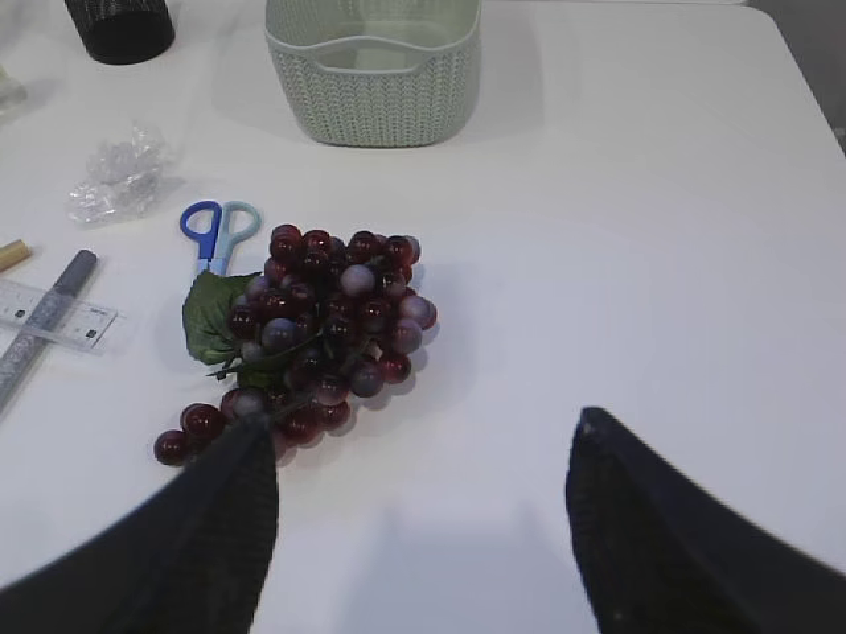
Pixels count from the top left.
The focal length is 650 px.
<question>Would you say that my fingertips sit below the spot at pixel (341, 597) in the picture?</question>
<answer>no</answer>
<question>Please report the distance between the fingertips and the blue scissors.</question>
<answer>approx. 36.0 cm</answer>
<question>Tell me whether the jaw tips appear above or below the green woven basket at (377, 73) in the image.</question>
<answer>below</answer>
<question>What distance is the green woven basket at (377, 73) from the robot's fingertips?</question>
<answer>approx. 36.9 cm</answer>
